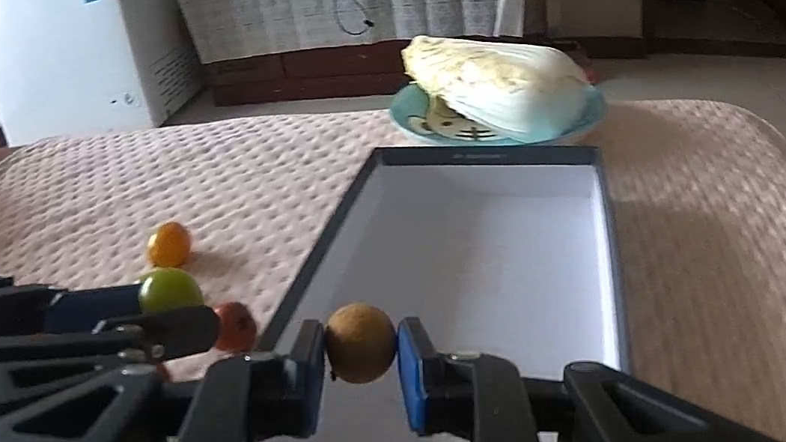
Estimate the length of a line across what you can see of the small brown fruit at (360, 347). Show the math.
Physical size ~ 1.9 cm
Edges: (360, 303), (360, 383)
Size in the image = 383 - 303 = 80 px
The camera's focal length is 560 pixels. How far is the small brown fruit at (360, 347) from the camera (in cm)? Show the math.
Distance = focal length * physical size / size in the image = 560 * 1.9 / 80 = 13.3 cm
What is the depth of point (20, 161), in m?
0.664
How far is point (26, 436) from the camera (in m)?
0.059
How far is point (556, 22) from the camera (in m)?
2.014
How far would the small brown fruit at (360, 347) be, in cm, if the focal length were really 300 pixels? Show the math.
Distance = focal length * physical size / size in the image = 300 * 1.9 / 80 = 7.1 cm
